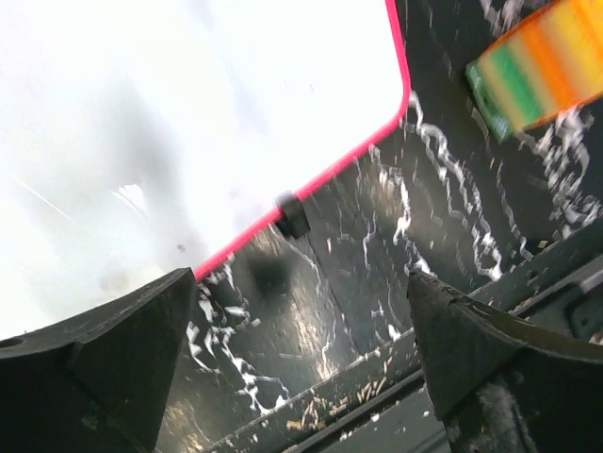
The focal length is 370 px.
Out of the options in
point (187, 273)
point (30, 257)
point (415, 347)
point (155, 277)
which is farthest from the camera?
point (415, 347)

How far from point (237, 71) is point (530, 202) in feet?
0.903

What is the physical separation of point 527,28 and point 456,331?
28.1 centimetres

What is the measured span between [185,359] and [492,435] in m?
0.214

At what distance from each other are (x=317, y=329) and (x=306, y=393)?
0.167 feet

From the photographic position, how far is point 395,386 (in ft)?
0.974

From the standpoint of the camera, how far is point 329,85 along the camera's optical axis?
0.226 meters

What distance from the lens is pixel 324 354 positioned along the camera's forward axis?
0.272m

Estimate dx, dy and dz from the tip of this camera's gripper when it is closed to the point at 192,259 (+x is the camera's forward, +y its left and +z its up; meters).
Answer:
(0.054, 0.059, 0.003)

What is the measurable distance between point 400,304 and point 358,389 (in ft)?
0.252

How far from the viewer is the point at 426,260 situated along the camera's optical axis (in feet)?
0.967

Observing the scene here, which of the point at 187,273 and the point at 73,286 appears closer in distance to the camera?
the point at 187,273

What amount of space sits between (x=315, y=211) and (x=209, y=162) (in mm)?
108

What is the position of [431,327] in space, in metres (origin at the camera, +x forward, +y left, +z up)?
(0.120, -0.042, -0.032)

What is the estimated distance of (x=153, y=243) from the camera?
190mm

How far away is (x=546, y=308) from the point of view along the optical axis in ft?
1.043

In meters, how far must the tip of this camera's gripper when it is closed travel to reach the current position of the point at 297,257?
0.121

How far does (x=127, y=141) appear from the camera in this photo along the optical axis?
0.160m

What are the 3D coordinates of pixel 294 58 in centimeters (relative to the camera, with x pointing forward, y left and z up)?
(21.3, 0.5, 9.9)

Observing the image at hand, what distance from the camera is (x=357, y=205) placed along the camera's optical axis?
0.928 feet

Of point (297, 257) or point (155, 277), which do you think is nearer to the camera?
point (155, 277)

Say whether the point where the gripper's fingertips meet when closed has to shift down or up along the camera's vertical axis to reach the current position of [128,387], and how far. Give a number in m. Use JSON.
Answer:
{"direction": "down", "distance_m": 0.022}

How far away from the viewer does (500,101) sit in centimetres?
30.8

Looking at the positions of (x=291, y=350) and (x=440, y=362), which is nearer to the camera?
(x=440, y=362)

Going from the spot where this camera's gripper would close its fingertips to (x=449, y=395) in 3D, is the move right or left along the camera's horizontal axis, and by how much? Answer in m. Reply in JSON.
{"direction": "right", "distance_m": 0.044}

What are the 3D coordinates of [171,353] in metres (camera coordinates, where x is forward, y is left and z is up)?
(0.124, 0.045, -0.042)

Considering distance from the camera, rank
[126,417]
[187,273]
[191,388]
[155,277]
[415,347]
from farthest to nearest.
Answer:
1. [415,347]
2. [191,388]
3. [155,277]
4. [187,273]
5. [126,417]
